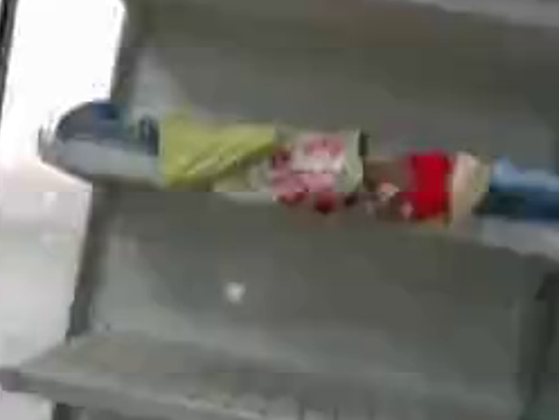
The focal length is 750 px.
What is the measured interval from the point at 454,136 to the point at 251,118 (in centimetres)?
40.7

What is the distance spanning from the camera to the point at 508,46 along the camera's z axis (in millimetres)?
1348

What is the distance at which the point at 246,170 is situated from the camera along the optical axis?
45.11 inches

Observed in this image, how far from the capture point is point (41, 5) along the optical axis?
1.72 metres

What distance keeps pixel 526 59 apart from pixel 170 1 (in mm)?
691

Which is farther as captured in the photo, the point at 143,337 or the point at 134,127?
the point at 143,337

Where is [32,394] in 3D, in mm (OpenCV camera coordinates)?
(-390, 291, 1176)

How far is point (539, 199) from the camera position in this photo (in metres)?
1.11

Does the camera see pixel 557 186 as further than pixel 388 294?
No

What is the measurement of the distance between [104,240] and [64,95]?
38.7cm

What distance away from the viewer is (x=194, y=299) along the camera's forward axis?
60.17 inches

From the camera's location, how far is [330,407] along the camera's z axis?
1196mm

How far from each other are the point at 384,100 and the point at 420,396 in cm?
58.3

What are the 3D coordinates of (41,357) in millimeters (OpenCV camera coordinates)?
(-396, 248, 1248)

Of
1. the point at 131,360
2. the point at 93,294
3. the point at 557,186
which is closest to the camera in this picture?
the point at 557,186

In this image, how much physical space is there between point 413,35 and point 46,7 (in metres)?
0.82

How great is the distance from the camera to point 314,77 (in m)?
1.52

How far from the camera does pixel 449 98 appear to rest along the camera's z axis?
1.49m

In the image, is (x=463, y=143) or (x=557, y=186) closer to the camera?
(x=557, y=186)

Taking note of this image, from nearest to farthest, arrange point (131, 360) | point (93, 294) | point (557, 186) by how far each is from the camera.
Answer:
1. point (557, 186)
2. point (131, 360)
3. point (93, 294)

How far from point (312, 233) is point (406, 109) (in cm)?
30.8

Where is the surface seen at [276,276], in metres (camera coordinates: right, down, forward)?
(-0.005, 0.136, 1.501)

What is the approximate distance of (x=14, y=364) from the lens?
1.20m
